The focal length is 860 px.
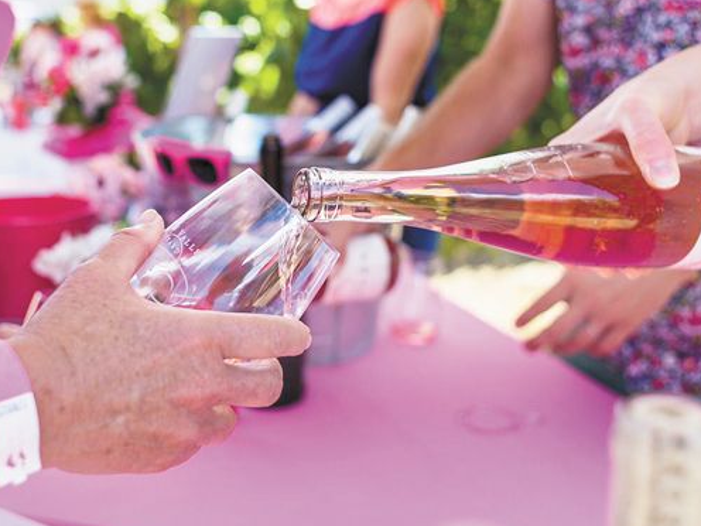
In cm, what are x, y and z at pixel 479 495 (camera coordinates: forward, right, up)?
(90, 13, -24)

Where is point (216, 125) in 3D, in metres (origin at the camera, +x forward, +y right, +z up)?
(1.54, -0.24, 0.25)

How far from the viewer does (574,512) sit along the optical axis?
871 mm

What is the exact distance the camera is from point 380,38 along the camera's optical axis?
262 centimetres

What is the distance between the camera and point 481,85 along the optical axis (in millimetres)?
1369

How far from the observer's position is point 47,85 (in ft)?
7.85

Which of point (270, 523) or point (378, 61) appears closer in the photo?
point (270, 523)

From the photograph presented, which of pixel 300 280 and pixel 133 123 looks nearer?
pixel 300 280

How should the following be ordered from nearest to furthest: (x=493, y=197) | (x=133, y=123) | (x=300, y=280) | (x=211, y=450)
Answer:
(x=300, y=280) < (x=493, y=197) < (x=211, y=450) < (x=133, y=123)

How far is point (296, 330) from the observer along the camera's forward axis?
0.59m

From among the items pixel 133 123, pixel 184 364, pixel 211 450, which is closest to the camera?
pixel 184 364

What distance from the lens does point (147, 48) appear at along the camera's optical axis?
418 cm

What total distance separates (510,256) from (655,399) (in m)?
4.31

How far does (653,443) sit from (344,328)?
0.95m

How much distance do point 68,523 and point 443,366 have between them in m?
0.59

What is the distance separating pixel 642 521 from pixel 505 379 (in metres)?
0.94

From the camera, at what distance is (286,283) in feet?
2.13

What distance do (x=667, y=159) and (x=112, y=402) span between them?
48 cm

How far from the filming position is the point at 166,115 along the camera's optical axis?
177cm

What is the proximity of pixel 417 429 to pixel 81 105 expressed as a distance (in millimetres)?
1661

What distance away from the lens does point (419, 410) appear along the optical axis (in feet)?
3.61

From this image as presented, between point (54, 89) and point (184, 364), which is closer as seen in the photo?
point (184, 364)

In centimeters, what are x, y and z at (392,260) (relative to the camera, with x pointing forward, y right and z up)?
(113, 5, 0)
